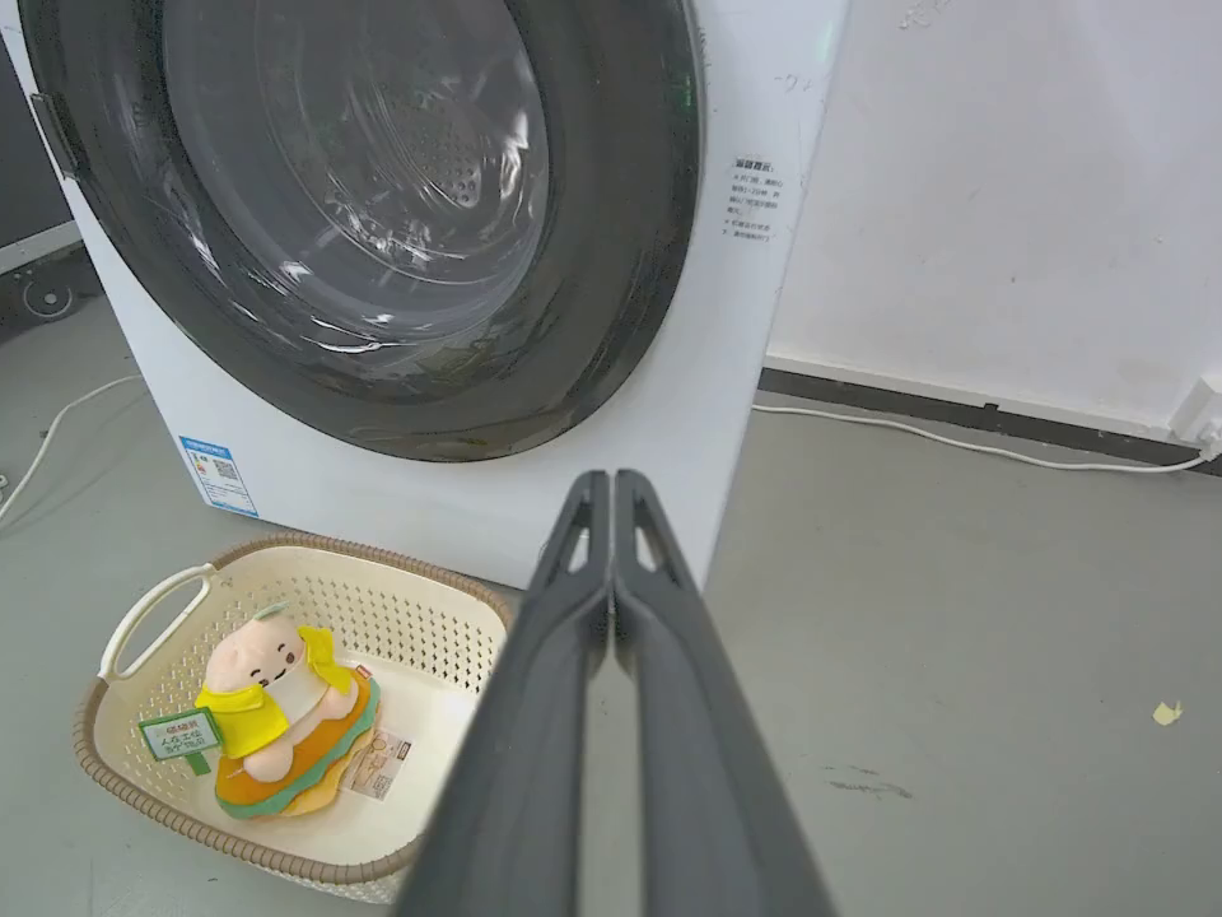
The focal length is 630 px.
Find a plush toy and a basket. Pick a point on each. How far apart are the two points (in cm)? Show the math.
Plush toy: at (290, 702), depth: about 48.4 cm
Basket: at (415, 619), depth: about 58.7 cm
Difference in the image plane: about 7.9 cm
Depth difference = 58.7 - 48.4 = 10.3 cm
Distance = sqrt(difference in the image plane^2 + depth difference^2) = sqrt(7.9^2 + 10.3^2) = 13.0 cm
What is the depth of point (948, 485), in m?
0.90
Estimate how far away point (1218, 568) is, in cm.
78.3
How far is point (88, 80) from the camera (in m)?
0.43
